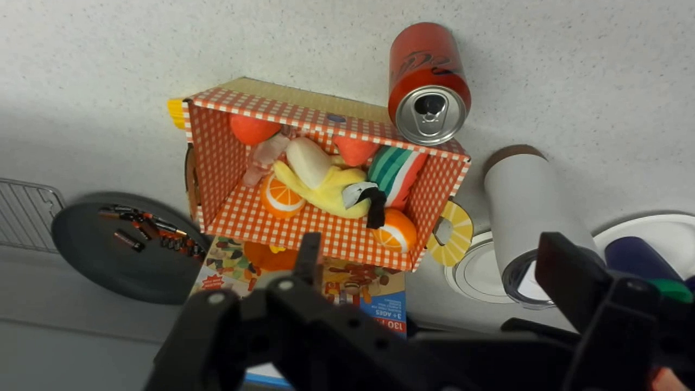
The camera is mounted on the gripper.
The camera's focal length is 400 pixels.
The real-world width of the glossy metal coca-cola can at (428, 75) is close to 6.0 cm.
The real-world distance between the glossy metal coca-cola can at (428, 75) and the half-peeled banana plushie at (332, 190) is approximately 19.5 cm.
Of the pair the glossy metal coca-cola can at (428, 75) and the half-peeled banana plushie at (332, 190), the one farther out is the half-peeled banana plushie.
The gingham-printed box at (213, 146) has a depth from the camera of 41.1 cm.
